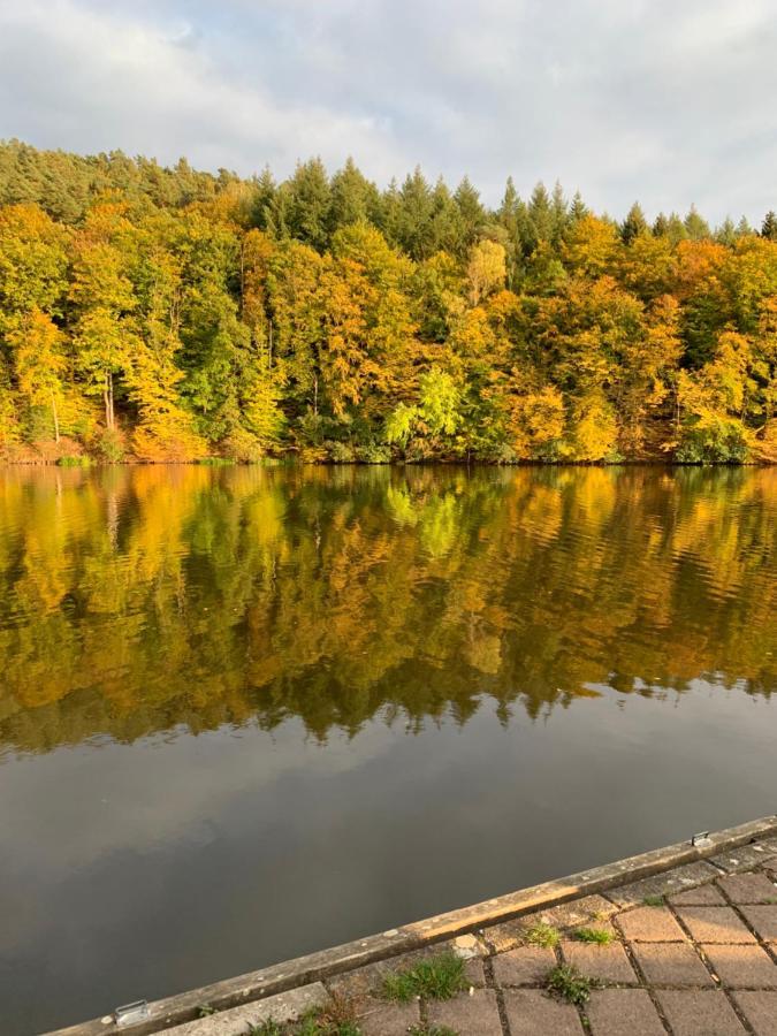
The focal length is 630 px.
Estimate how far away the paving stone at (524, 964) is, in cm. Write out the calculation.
Edges: (493, 974), (556, 959)
Physical size ≈ 31.9 cm
Size in the image = √((556 - 493)² + (974 - 959)²) = 65 px
Distance from the camera = focal length × physical size / size in the image = 630 × 31.9 / 65 = 309.2 cm
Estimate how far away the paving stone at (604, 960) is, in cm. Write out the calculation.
Edges: (565, 962), (631, 963)
Physical size ≈ 32.5 cm
Size in the image = √((631 - 565)² + (963 - 962)²) = 66 px
Distance from the camera = focal length × physical size / size in the image = 630 × 32.5 / 66 = 310.2 cm
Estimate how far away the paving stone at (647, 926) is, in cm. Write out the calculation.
Edges: (618, 924), (679, 924)
Physical size ≈ 32.7 cm
Size in the image = 679 - 618 = 61 px
Distance from the camera = focal length × physical size / size in the image = 630 × 32.7 / 61 = 337.7 cm
